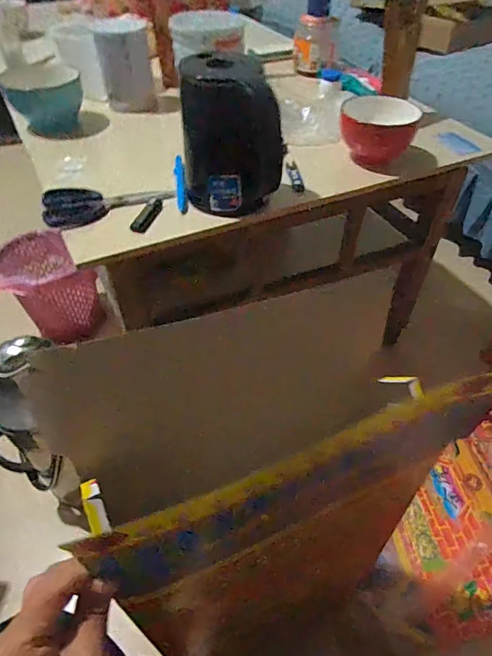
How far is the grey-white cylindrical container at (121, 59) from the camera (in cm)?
86.9
